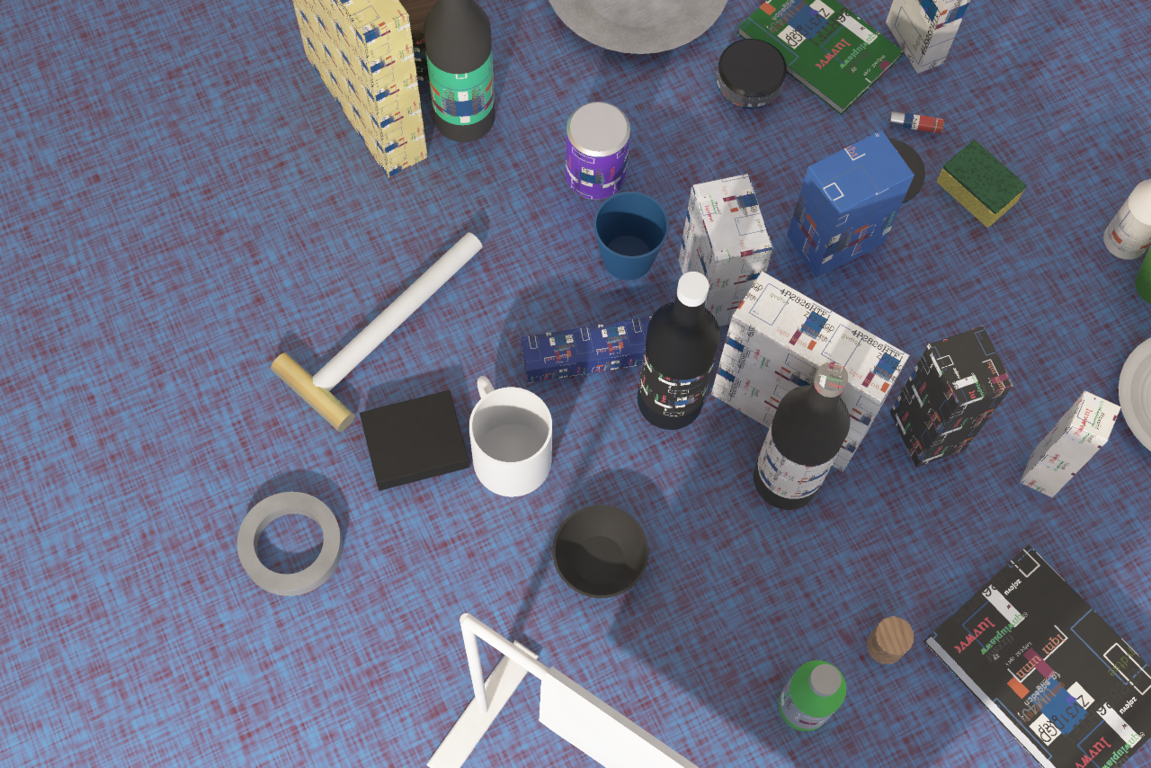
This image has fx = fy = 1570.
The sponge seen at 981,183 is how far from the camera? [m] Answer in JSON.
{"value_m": 1.88}
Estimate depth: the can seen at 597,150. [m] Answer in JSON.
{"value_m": 1.80}
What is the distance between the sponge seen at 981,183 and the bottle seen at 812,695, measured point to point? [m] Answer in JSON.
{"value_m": 0.68}
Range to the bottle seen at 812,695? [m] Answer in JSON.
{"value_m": 1.57}
